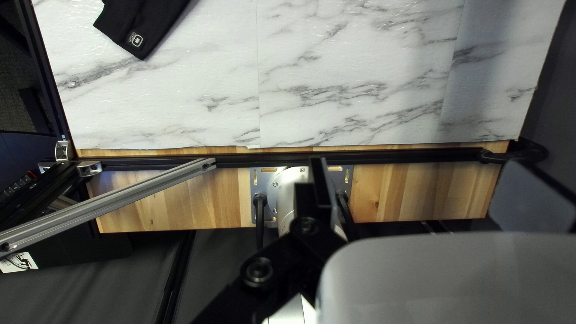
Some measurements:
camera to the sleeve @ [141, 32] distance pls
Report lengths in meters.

0.449 meters.

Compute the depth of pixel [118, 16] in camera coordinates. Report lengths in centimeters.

43.9 centimeters.

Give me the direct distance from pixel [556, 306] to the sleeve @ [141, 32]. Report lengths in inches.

20.0 inches.

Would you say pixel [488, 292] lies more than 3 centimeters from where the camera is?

Yes.

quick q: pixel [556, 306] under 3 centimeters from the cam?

No.

